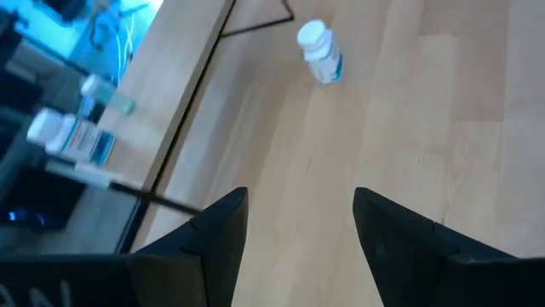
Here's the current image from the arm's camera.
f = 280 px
[request] tcp to the white bottle at column 317, row 43 along the approach axis, how far
Answer in mm.
[reply] The white bottle at column 317, row 43: 290 mm.
[request] sideways and vertical correction to aim the gripper at the white bottle at column 317, row 43 in mm?
[reply] Approximately 44 mm right and 71 mm up.
